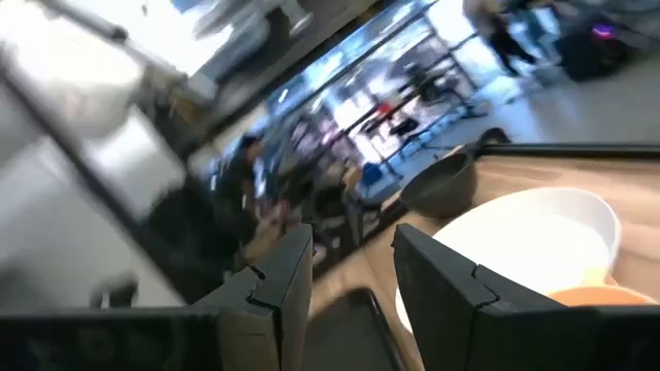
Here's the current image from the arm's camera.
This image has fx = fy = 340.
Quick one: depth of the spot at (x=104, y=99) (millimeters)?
About 2754 millimeters.
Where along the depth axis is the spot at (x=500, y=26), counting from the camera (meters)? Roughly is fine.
Somewhere near 3.58 meters.
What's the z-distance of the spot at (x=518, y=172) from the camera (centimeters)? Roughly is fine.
Approximately 59 centimeters.
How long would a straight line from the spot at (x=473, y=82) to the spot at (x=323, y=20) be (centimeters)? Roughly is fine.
187 centimeters
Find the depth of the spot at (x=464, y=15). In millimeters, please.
Roughly 3852 millimeters from the viewpoint.
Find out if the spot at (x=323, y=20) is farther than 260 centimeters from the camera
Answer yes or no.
Yes
